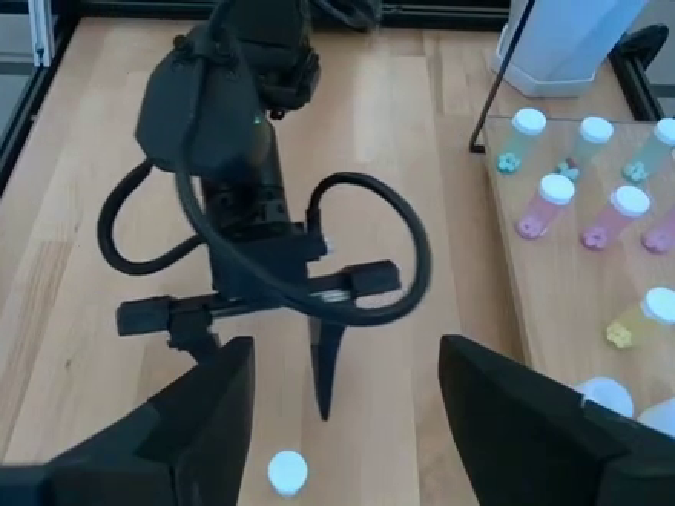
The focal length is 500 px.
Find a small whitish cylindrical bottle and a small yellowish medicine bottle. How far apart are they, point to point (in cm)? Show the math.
Small whitish cylindrical bottle: at (531, 120), depth ~ 44.1 cm
Small yellowish medicine bottle: at (657, 313), depth ~ 34.2 cm
Offset in the image plane ~ 16.9 cm
Depth offset = 44.1 - 34.2 = 9.9 cm
Total distance = sqrt(offset in the image plane**2 + depth offset**2) = sqrt(16.9**2 + 9.9**2) = 19.6 cm
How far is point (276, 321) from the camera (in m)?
0.456
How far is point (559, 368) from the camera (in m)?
0.385
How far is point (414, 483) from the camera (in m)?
0.385
